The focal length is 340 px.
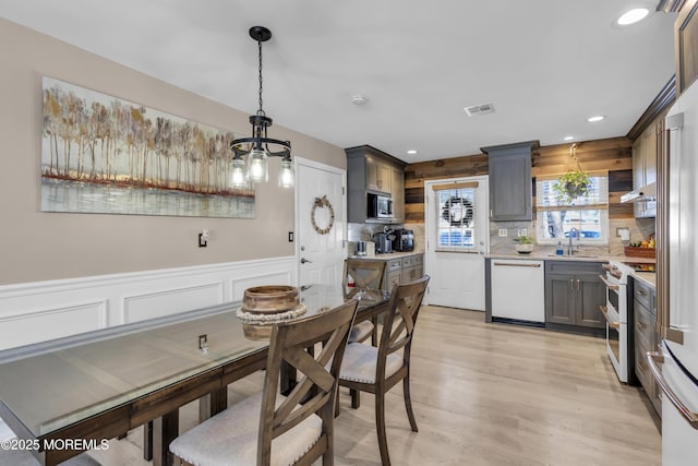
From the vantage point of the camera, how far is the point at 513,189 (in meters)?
4.62

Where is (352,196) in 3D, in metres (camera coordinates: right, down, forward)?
(0.05, -0.50, 4.72)

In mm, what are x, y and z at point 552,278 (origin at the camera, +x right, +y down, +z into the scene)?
(2414, 544, 4051)

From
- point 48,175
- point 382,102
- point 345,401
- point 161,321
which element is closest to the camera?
point 161,321

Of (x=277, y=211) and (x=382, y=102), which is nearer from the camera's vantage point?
(x=382, y=102)

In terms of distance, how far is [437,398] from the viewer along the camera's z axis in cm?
245

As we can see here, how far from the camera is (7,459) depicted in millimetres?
1792

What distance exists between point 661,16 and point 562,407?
95.5 inches

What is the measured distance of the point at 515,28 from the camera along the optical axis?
6.44 feet

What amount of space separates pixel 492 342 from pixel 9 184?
162 inches

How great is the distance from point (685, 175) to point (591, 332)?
3.48 meters

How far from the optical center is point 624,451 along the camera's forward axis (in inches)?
73.6

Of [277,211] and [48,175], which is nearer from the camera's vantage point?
[48,175]

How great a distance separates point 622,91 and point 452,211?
2768 mm

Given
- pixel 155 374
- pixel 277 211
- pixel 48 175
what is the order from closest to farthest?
pixel 155 374
pixel 48 175
pixel 277 211

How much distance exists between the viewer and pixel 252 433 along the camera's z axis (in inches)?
49.1

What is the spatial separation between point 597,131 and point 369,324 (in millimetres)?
3541

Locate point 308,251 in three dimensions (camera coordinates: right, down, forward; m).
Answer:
(-0.48, 0.22, 4.02)

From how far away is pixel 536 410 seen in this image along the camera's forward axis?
229 centimetres

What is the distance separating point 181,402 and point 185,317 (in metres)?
0.80

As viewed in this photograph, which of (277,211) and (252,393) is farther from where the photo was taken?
(277,211)

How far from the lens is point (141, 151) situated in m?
2.44

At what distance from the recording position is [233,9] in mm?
1770
